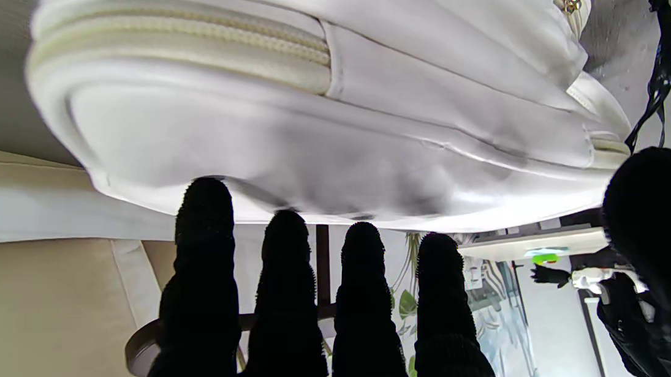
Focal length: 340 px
Query: depth check: the dark strip @ (661, 65) vs the spot at (9, 174), which is farther
[A] the dark strip @ (661, 65) [B] the spot at (9, 174)
Result: B
Query: What depth would a depth sensor at the camera report for the spot at (649, 79)?
[A] 24.5cm [B] 15.4cm
Result: A
Query: How far off is the spot at (87, 343) from the dark strip @ (661, 65)?
[A] 30.8cm [B] 54.0cm
Result: B
Query: depth check: the spot at (9, 248) beyond the spot at (18, 106)?
[A] Yes [B] No
Result: A
Query: So how far away from us is the spot at (87, 343) in this picture?
[A] 33.0cm [B] 47.2cm
Result: A
Query: Please determine how far apart the spot at (634, 103) and the spot at (9, 174) are.
[A] 28.2cm [B] 13.7cm [C] 119.6cm [D] 58.1cm
Result: D
Query: Distance of the spot at (634, 103) from the lens?
[A] 27.9cm [B] 14.7cm
Result: A
Query: Check whether the distance from the camera to the spot at (38, 129) is below 20cm.
[A] No [B] Yes
Result: A
